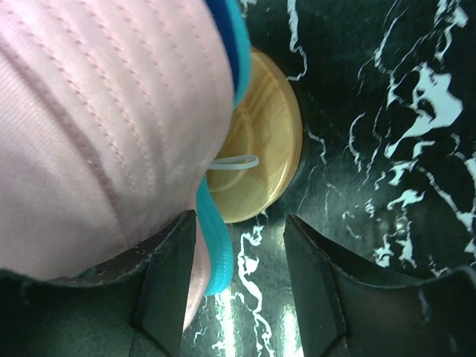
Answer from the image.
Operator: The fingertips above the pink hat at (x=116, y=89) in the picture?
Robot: No.
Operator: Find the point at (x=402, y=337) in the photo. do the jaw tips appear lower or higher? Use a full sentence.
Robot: The jaw tips are higher in the photo.
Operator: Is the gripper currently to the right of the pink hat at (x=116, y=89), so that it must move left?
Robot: Yes.
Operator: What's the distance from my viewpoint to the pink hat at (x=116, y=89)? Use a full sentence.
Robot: From the lens, the pink hat at (x=116, y=89) is about 0.093 m away.
